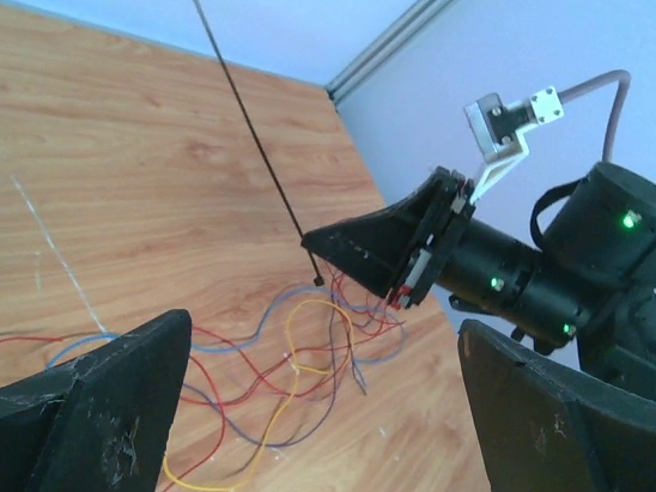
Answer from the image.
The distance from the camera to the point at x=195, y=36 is 625 mm.
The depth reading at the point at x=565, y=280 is 314 mm.
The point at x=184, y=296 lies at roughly 421 mm from the camera.
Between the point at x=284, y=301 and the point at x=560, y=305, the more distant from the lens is the point at x=284, y=301.
